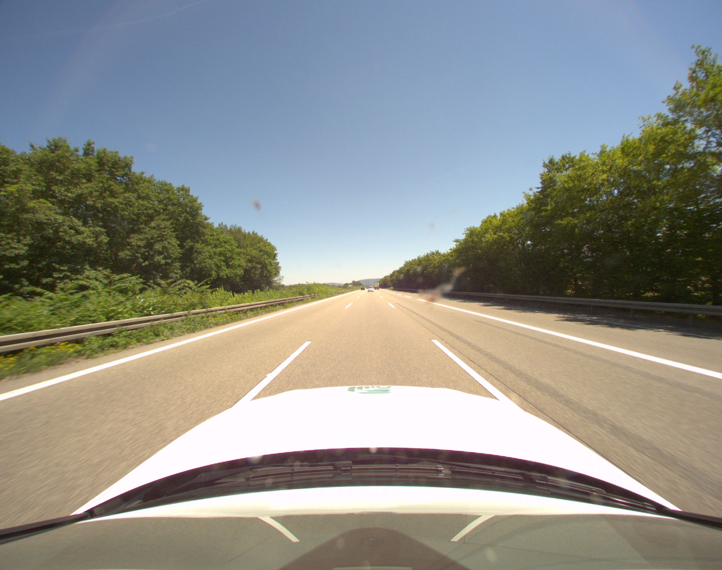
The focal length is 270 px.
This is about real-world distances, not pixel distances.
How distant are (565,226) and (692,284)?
5737 mm

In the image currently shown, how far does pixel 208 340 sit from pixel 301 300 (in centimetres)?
2035

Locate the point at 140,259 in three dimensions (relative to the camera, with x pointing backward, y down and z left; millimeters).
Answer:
(-35394, -3114, 29598)

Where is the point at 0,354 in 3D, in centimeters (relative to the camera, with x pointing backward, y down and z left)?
(-517, 134, 699)

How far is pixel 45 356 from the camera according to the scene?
17.9ft

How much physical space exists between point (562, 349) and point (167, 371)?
8198 millimetres

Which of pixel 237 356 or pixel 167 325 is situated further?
pixel 167 325

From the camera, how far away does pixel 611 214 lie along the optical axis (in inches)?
538

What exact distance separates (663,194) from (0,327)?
23172mm

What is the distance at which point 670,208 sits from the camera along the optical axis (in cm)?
1129

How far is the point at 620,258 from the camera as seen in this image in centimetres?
1426

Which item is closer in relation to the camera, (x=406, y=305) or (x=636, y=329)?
(x=636, y=329)

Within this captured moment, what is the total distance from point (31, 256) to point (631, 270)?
50.6 meters

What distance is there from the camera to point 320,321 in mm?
12115

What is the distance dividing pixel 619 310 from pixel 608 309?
0.87 m

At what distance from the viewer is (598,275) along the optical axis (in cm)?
1591

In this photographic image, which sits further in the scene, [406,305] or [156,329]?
[406,305]

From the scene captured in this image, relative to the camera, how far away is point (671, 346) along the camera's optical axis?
629 cm

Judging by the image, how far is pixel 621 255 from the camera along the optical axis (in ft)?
46.1

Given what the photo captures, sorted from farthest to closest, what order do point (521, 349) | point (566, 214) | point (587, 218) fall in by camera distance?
1. point (566, 214)
2. point (587, 218)
3. point (521, 349)

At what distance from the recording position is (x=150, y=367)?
5308mm

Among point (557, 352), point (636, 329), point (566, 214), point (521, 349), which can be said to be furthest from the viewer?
point (566, 214)

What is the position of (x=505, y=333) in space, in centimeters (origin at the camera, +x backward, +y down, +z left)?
(-820, 151, -423)
